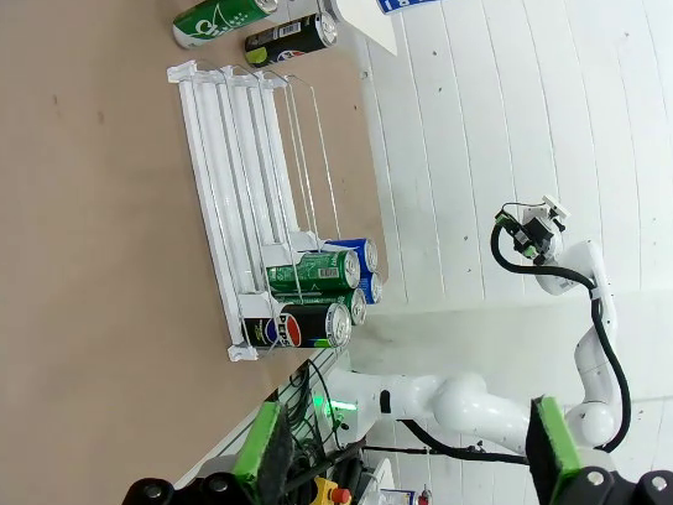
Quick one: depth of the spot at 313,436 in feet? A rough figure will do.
3 feet
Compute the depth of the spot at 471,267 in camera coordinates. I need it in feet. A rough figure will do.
6 feet
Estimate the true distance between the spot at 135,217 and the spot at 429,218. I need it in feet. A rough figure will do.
6 feet
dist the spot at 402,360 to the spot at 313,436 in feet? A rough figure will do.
4 feet
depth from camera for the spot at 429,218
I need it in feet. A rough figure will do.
7 feet
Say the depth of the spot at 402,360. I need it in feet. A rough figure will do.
7 feet
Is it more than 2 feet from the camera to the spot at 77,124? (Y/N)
N
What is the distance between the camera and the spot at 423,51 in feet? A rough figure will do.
6 feet
